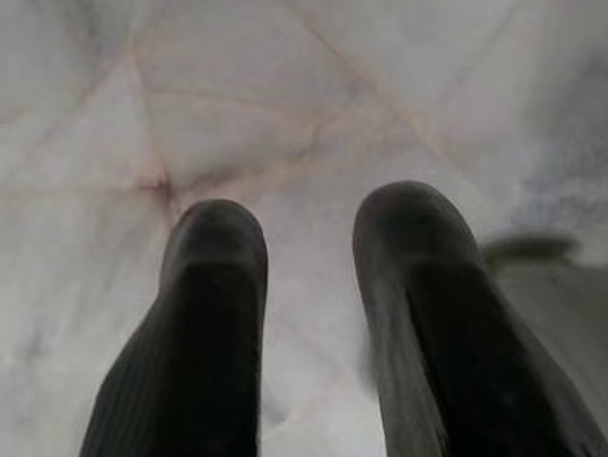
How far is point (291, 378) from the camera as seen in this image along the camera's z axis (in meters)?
0.660

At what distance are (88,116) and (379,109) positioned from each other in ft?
0.958

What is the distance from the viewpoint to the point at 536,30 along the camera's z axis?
623 mm

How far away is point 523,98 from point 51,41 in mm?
473

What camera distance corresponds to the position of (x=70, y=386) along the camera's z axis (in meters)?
0.664

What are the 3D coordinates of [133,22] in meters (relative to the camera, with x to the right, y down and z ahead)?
(-0.170, -0.206, 0.616)

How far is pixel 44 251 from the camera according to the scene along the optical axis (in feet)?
2.114

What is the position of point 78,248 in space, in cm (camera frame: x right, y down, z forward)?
(-23.3, 2.1, 64.5)

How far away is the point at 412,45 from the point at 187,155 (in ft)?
0.812

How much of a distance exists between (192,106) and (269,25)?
111 millimetres

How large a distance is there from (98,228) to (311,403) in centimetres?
28.3

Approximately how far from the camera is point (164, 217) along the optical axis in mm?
640

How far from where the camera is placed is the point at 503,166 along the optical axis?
0.637 meters

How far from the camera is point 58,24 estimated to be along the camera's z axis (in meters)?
0.615

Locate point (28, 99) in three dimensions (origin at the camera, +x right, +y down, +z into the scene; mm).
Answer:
(-280, -131, 624)

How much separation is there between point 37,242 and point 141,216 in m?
0.113

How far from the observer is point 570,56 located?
627 millimetres

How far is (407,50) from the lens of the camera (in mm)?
623
